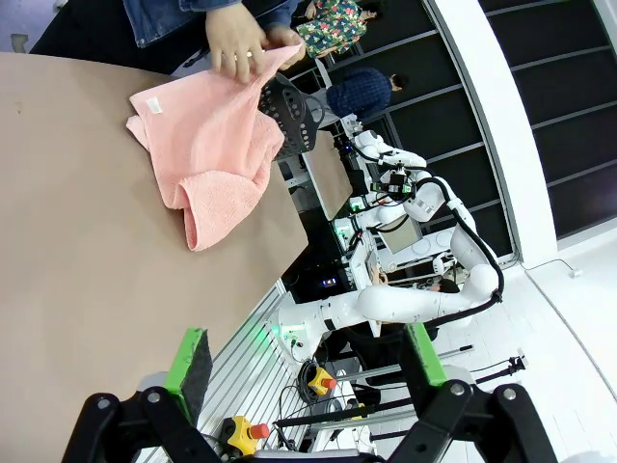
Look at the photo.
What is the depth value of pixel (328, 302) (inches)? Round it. 44 inches
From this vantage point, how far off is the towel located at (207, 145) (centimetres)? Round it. 63 centimetres
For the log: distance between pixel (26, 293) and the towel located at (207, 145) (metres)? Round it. 0.42 metres
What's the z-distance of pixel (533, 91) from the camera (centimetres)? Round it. 335 centimetres
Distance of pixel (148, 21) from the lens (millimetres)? 516 millimetres
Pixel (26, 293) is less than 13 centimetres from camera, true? no
